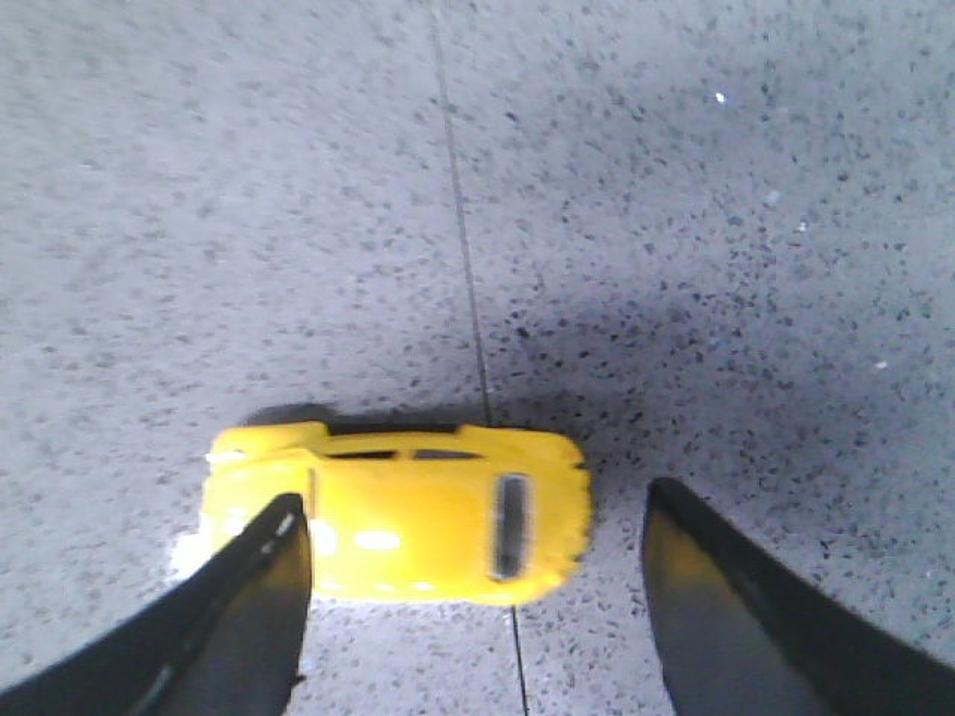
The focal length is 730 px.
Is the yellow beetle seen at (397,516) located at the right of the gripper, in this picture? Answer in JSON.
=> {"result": false}
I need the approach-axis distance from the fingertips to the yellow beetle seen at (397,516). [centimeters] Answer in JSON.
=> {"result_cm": 5.0}
